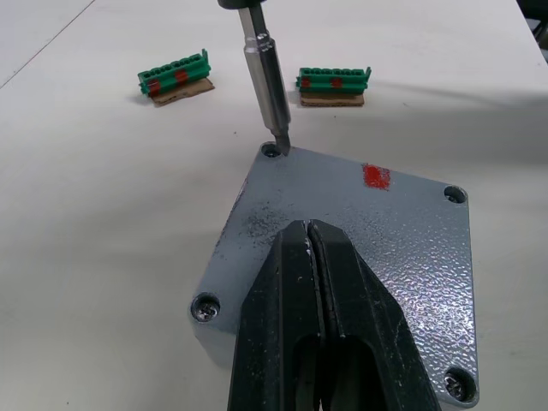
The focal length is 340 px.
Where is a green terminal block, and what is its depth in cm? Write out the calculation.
Location: (158, 80)
Endpoints: (140, 87), (208, 61)
Size in the image = sqrt((208 - 140)**2 + (87 - 61)**2) = 73 px
True size ~ 4.6 cm
Depth = focal length * true size / size in the image = 340 * 4.6 / 73 = 21.4 cm
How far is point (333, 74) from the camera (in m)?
0.213
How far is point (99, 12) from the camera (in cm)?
27.4
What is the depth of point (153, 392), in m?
0.115
